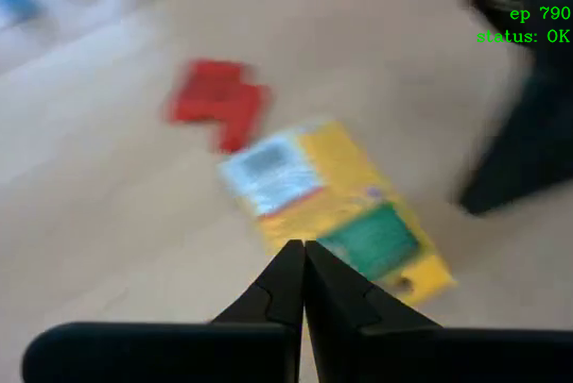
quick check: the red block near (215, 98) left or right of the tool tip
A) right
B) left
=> B)
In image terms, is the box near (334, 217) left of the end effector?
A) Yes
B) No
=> B)
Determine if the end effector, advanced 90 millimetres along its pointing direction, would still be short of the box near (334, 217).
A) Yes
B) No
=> B)
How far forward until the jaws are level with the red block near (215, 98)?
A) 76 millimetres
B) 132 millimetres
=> B)
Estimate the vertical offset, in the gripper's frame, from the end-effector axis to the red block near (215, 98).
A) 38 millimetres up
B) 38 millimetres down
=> A)
